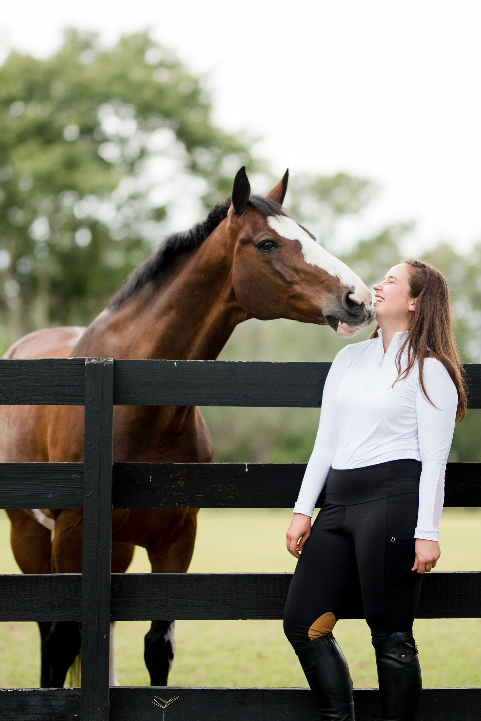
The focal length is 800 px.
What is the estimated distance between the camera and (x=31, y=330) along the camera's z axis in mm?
26341

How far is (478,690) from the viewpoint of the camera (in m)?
3.27

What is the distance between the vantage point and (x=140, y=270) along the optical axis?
405cm

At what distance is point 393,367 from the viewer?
9.93 ft

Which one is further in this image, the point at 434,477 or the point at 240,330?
the point at 240,330

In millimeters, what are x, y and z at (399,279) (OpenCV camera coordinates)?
(626, -320, 3129)

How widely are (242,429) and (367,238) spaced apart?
1236 cm

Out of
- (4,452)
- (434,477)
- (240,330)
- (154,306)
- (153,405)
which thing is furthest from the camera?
(240,330)

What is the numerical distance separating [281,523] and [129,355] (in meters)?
17.3

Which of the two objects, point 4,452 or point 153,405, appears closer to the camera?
point 153,405

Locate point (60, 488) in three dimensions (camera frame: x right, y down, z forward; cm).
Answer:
(-72, 51, 324)

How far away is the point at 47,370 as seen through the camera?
128 inches

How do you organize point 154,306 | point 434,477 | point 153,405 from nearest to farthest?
point 434,477
point 153,405
point 154,306

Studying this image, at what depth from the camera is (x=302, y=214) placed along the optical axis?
122 ft

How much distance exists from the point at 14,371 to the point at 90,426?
1.26 ft

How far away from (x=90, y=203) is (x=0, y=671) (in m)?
23.0

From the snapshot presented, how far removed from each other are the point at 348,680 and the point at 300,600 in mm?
343

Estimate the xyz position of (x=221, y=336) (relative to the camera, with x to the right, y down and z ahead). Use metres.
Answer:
(-0.09, -0.12, 3.87)

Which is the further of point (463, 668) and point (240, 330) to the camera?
point (240, 330)

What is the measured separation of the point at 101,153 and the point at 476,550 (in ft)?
65.9

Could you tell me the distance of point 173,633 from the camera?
405cm

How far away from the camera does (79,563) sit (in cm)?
365

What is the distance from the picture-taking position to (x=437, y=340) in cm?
301
